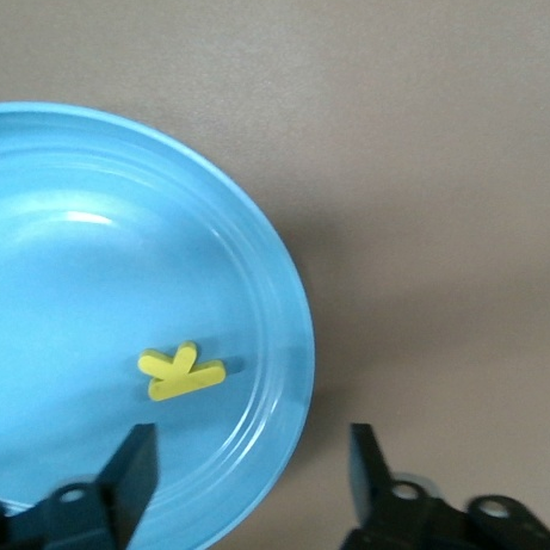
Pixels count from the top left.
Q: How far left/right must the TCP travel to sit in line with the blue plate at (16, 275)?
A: 9.5 cm to the left
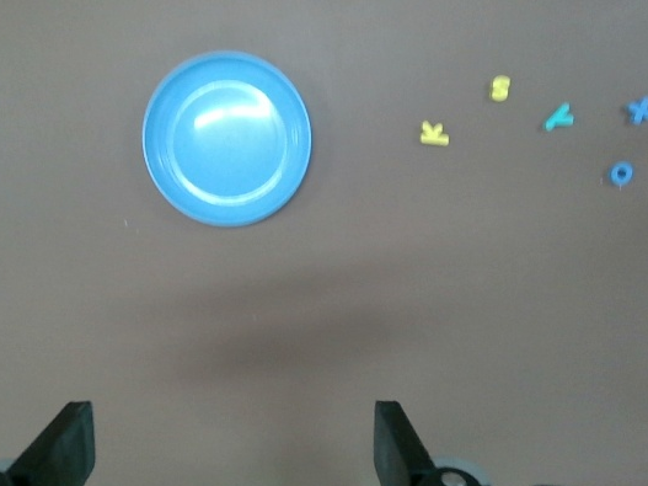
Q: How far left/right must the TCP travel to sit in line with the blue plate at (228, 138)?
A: 3.6 cm to the left
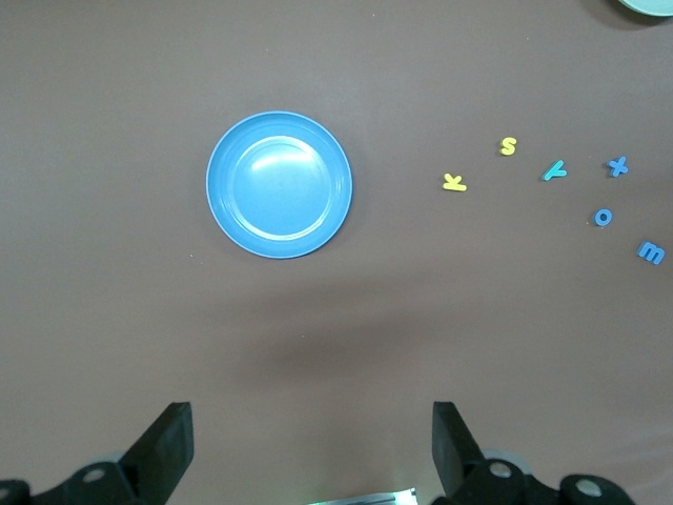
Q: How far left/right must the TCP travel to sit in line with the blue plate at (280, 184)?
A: 7.3 cm to the left
